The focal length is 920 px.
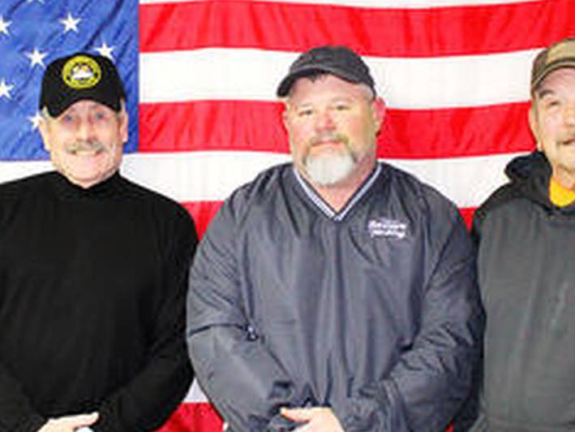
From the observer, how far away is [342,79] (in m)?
2.62

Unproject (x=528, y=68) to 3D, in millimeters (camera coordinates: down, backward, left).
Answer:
(-520, -3286, -846)

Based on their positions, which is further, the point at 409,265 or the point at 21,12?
the point at 21,12

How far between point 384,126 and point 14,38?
53.8 inches

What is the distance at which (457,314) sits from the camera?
2446 mm

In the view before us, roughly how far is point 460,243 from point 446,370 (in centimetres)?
39

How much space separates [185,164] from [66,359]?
0.93m

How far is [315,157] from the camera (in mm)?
2551

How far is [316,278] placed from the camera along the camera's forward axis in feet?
8.06

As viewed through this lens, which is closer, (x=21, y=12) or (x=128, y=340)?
(x=128, y=340)

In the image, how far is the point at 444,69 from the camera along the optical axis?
329 centimetres

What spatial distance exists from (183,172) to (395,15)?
0.94 m

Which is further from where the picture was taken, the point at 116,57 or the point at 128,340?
the point at 116,57

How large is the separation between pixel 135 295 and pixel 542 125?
1231mm

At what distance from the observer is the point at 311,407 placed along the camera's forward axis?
237cm

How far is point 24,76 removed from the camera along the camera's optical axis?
10.7 feet

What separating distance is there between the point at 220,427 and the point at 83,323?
85 centimetres

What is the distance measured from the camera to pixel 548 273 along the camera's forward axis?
7.85 ft

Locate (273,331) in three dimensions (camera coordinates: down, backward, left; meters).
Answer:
(0.30, -2.44, 0.04)

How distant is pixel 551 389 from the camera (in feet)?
7.61

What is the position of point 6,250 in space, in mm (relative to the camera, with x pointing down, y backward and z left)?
(100, -2622, 812)
